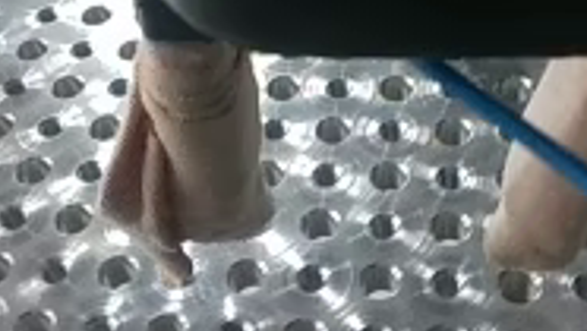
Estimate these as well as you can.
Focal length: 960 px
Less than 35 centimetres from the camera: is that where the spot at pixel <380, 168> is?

Yes

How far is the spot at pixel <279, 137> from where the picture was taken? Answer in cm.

23.0 centimetres

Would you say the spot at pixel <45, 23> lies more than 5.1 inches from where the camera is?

Yes

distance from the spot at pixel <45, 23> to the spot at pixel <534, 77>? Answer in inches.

5.3 inches

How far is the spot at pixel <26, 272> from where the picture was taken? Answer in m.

0.213 metres

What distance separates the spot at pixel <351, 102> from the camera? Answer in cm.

23.4 centimetres

